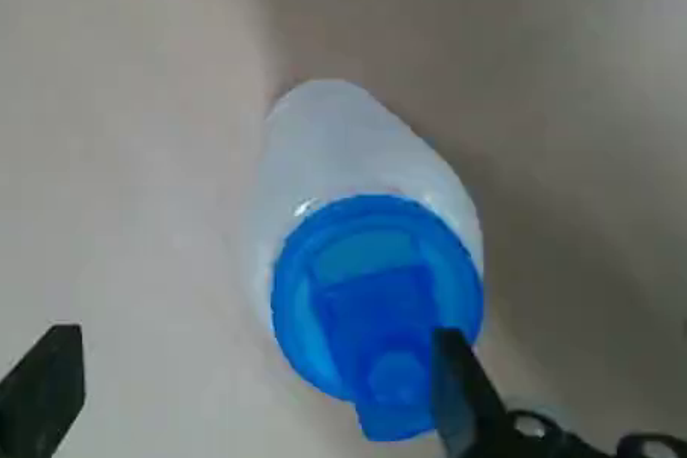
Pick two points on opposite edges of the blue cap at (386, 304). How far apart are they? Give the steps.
Actual size ≈ 5.8 cm
Edge pixels: (312, 383), (453, 234)
Size in the image = sqrt((453 - 312)^2 + (383 - 234)^2) = 205 px
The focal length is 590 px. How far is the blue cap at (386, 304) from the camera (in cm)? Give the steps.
Distance from the camera = focal length * actual size / size in the image = 590 * 5.8 / 205 = 16.7 cm
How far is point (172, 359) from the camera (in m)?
0.439
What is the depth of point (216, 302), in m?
0.430
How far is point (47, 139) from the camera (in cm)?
40.8
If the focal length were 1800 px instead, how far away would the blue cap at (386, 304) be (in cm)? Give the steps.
Distance from the camera = focal length * actual size / size in the image = 1800 * 5.8 / 205 = 50.9 cm
